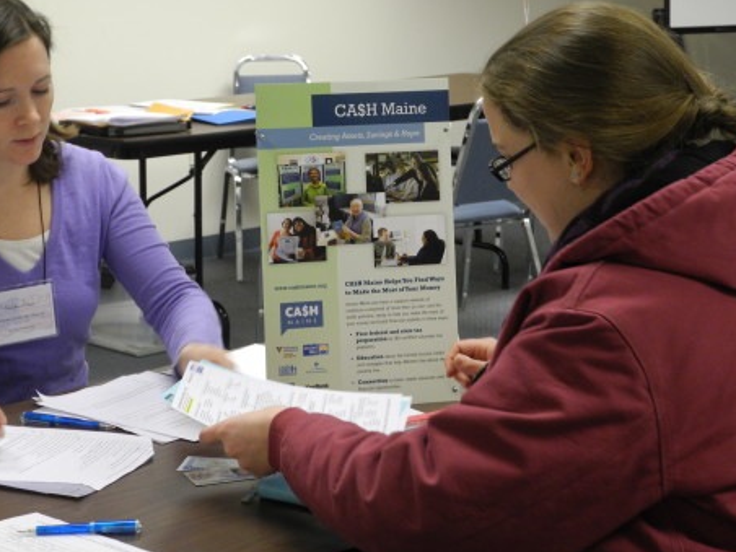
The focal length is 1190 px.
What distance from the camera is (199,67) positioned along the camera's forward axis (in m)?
5.72

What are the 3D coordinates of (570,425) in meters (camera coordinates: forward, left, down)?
(1.06, -0.18, 0.13)

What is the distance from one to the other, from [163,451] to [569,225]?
2.09 ft

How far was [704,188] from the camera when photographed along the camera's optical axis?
1.10 meters

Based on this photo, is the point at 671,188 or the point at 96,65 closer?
the point at 671,188

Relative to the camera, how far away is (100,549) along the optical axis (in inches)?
50.1

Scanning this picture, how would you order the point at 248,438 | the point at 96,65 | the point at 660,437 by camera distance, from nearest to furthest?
1. the point at 660,437
2. the point at 248,438
3. the point at 96,65

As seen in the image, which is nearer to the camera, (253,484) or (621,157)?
(621,157)

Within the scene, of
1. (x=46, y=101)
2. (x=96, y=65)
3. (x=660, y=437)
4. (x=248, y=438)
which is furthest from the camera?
(x=96, y=65)

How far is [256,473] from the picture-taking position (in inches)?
54.4

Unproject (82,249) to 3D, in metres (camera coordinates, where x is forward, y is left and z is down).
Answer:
(2.08, 0.50, -0.05)

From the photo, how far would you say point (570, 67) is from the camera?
1193 mm

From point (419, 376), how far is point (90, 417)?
50 cm

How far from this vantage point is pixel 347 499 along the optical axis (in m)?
1.20

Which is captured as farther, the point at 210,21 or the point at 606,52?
the point at 210,21

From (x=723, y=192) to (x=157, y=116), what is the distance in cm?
302

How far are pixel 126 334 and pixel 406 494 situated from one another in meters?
3.69

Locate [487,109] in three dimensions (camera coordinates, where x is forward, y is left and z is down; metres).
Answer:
(1.31, -0.13, -0.18)

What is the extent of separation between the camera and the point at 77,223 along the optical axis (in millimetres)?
2089

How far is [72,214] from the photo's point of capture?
2085 mm

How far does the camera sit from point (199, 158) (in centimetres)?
435

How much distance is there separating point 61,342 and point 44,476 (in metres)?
0.58

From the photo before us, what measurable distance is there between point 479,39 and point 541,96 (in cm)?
603
